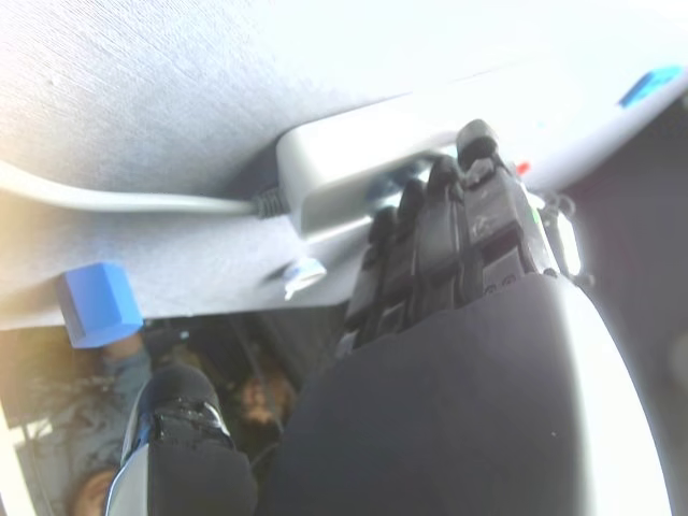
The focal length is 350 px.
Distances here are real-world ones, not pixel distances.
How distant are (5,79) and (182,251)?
137 mm

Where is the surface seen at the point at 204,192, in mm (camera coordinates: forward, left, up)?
(165, 76, 38)

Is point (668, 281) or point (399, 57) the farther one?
point (668, 281)

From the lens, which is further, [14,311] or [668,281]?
[668,281]

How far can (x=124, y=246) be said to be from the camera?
0.584ft

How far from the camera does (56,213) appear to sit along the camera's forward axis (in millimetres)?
134

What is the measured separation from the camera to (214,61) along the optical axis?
107mm

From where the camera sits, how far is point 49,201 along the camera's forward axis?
126 millimetres

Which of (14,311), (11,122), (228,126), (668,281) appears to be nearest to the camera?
(11,122)

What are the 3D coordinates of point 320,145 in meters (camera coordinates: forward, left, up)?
(0.136, 0.018, 0.050)

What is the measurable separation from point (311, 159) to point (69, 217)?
100mm

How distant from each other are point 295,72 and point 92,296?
0.146 m

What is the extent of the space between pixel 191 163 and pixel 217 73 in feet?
0.146

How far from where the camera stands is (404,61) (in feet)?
0.486

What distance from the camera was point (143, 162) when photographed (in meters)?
0.131

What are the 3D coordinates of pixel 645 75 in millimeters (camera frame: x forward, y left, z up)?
(327, -262, 188)

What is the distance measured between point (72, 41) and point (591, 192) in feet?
2.913

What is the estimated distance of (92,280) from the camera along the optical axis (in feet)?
0.576

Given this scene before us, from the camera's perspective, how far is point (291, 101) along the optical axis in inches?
5.42

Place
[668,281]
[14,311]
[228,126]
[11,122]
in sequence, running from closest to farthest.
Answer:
[11,122] → [228,126] → [14,311] → [668,281]

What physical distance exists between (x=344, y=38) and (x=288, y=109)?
3.4 centimetres

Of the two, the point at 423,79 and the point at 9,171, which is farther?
the point at 423,79

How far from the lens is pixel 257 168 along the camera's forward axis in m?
0.167
